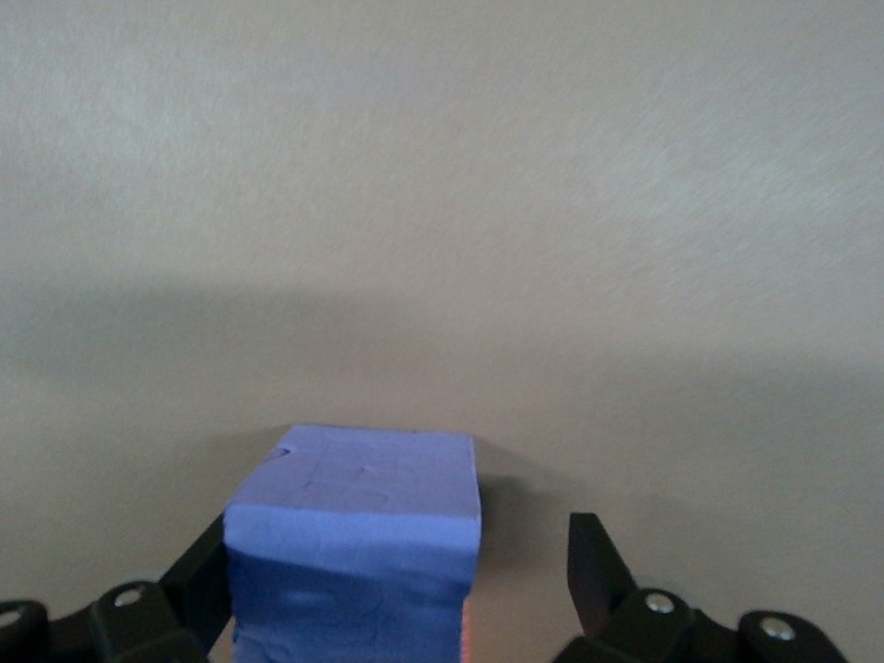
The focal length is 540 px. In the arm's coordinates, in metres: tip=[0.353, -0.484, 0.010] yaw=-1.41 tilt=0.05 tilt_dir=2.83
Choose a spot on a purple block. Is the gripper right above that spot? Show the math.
Purple block: at (357, 543)
Where the gripper would land: (412, 539)
Gap right in the picture ≈ -0.009 m
Gap up in the picture ≈ 0.021 m
Picture right, in the arm's axes = (cos(yaw), sin(yaw)) = (cos(-1.41), sin(-1.41)) = (0.160, -0.987)
Picture up, in the arm's axes = (-sin(yaw), cos(yaw)) = (0.987, 0.160)
Move = gap right × picture right + gap up × picture up = -0.009 × (0.160, -0.987) + 0.021 × (0.987, 0.160) = (0.019, 0.012) m
Target = tip + move = (0.353, -0.484) + (0.019, 0.012) = (0.372, -0.472) m
Length of the move = √(0.019² + 0.012²) = 0.022 m
Lined up (within 0.02 m)? 0.022 ≥ 0.02, so no
